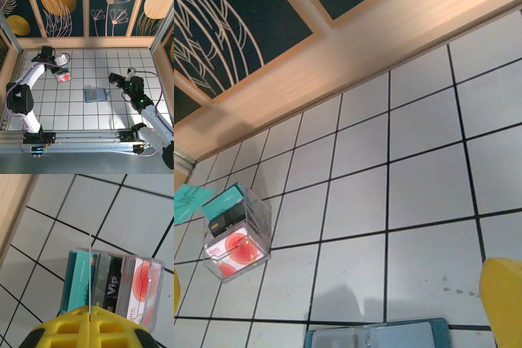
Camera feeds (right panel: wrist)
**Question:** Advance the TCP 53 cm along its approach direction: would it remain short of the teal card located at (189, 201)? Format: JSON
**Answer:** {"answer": false}

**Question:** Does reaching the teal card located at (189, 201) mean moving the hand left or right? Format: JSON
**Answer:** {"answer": "left"}

